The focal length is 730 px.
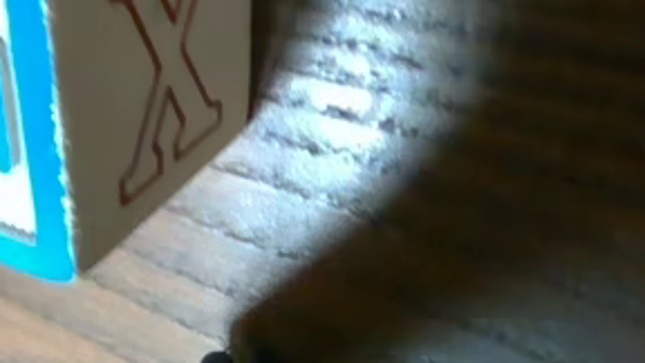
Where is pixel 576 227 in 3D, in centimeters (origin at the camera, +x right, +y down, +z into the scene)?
(2.3, 0.4, 7.1)

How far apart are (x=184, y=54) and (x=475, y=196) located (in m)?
0.03

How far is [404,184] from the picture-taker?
2.98 inches

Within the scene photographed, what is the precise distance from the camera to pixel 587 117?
0.07 metres

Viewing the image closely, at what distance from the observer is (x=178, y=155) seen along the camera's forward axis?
6.4cm

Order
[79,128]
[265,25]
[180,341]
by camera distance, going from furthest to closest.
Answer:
[180,341] → [265,25] → [79,128]

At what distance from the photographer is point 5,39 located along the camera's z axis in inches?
1.82

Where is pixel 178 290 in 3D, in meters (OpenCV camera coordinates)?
(-0.019, 0.014, 0.096)

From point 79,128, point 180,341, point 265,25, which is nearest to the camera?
point 79,128

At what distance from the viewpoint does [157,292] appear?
0.10 m

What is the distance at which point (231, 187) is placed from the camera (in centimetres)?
8.4

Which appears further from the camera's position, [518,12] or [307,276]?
[307,276]

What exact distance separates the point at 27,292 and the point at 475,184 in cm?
7.2

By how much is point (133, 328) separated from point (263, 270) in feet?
0.09

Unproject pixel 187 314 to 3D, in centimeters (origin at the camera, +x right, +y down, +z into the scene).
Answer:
(-1.8, 1.8, 9.7)

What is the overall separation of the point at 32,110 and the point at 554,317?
5.4 cm

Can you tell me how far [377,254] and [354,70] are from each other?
21mm

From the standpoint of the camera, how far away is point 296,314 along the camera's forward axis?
0.294 feet

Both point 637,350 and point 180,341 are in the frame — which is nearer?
point 637,350

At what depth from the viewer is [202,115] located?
0.07 metres

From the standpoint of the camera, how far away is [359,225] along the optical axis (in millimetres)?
80

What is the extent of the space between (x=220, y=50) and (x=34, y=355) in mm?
74

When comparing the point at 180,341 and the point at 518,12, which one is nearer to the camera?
the point at 518,12
